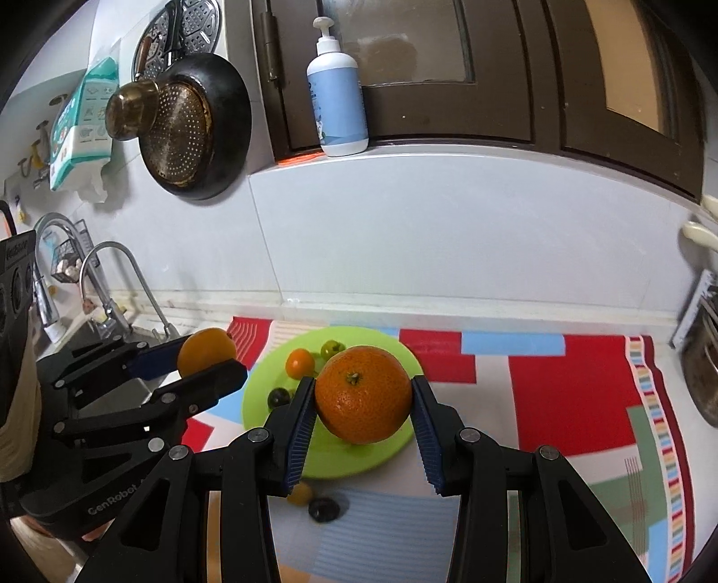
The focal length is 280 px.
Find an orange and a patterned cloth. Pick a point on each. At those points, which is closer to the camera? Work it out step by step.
Orange: pixel (362, 389), depth: about 9.9 cm
Patterned cloth: pixel (592, 397), depth: about 24.4 cm
Depths: 9.9 < 24.4
Closer to the camera: orange
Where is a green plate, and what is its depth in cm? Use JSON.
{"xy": [330, 458], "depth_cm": 24.1}
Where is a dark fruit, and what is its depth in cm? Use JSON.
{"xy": [322, 509], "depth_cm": 19.1}
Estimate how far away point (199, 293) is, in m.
0.468
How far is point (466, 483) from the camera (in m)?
0.060
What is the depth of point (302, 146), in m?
0.333
